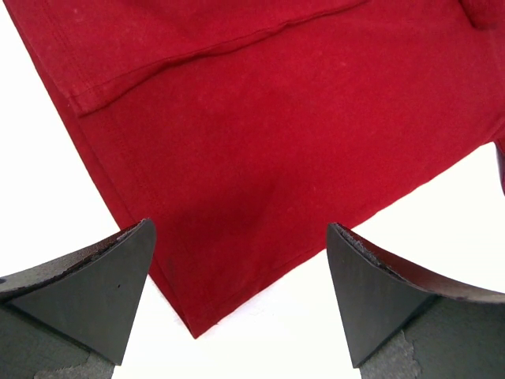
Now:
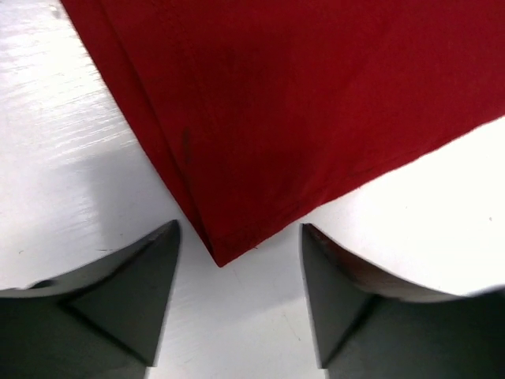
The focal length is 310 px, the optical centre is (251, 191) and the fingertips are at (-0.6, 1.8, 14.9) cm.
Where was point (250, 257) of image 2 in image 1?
[215, 331]
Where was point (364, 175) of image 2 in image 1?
[281, 270]
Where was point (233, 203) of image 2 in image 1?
[199, 295]
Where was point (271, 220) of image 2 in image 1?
[224, 305]
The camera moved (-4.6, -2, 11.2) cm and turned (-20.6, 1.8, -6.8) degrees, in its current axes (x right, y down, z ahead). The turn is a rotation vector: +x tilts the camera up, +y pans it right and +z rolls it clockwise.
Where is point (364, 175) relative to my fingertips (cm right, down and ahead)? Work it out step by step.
Same point in image 1: (281, 270)
Lens distortion: small
Corrected for the turn = (281, 270) rotated by (20.6, -1.8, 6.8) degrees = (268, 159)
Shift in x = 268 - 364 = -96 px
Pixels from centre = 268 - 251 = 17 px
Depth = (focal length * move right - pixels from centre * move ahead) / shift = (310 * (-4.6) - 17 * 11.2) / (-96) = (-1426 - 190.4) / (-96) = -1616.4 / (-96) = 16.8 cm
Right of the camera = (x - centre x) * depth / focal length = (364 - 251) * 16.8 / 310 = 6.1 cm
Down from the camera = (y - centre y) * depth / focal length = (175 - 191) * 16.8 / 310 = -0.9 cm
Offset = (right, down, depth) - fingertips = (6.1, -0.9, 16.8) - (-0.6, 1.8, 14.9) = (6.7, -2.7, 1.9) cm
Between the fingers? no
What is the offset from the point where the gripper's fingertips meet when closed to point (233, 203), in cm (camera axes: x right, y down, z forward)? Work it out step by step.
Same point in image 1: (199, 295)
Lens distortion: small
Corrected for the turn = (199, 295) rotated by (20.6, -1.8, 6.8) degrees = (187, 173)
Shift in x = 187 - 233 = -46 px
Pixels from centre = 187 - 251 = -64 px
Depth = (focal length * move right - pixels from centre * move ahead) / shift = (310 * (-4.6) - (-64) * 11.2) / (-46) = (-1426 - (-716.8)) / (-46) = -709.2 / (-46) = 15.4 cm
Right of the camera = (x - centre x) * depth / focal length = (233 - 251) * 15.4 / 310 = -0.9 cm
Down from the camera = (y - centre y) * depth / focal length = (203 - 191) * 15.4 / 310 = 0.6 cm
Offset = (right, down, depth) - fingertips = (-0.9, 0.6, 15.4) - (-0.6, 1.8, 14.9) = (-0.3, -1.2, 0.5) cm
Between the fingers? maybe
